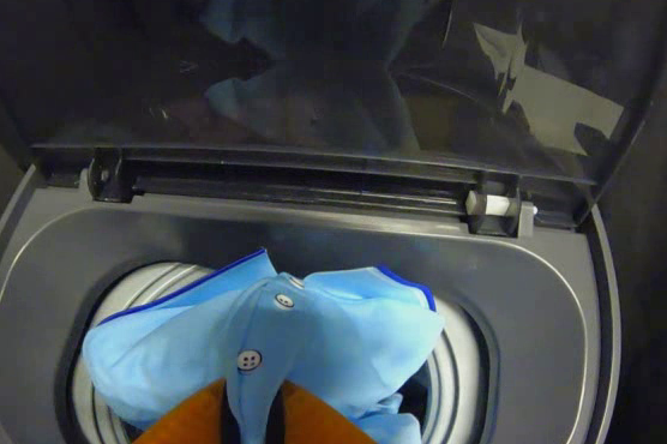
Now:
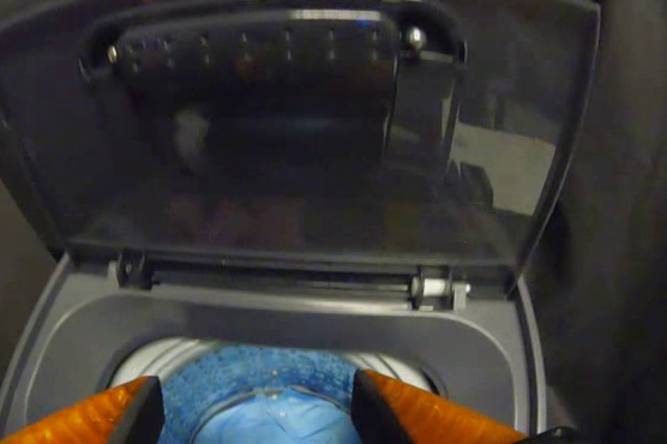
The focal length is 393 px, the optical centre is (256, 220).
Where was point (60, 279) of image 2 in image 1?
[24, 196]
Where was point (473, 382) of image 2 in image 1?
[533, 332]
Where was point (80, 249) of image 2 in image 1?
[48, 156]
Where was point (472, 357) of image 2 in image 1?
[534, 299]
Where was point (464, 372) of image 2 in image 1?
[523, 319]
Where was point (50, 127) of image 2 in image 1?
[0, 7]
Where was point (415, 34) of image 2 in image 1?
out of view
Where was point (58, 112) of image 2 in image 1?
out of view
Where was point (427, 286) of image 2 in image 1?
[489, 202]
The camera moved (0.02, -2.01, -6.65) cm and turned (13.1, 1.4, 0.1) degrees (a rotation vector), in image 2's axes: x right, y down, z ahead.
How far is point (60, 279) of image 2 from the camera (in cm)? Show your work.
In image 1: (24, 196)
Lens distortion: too large to triangulate
Depth by eye ≈ 29.5 cm
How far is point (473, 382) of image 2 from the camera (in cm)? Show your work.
In image 1: (533, 332)
Lens distortion: too large to triangulate
Depth by eye ≈ 23.1 cm
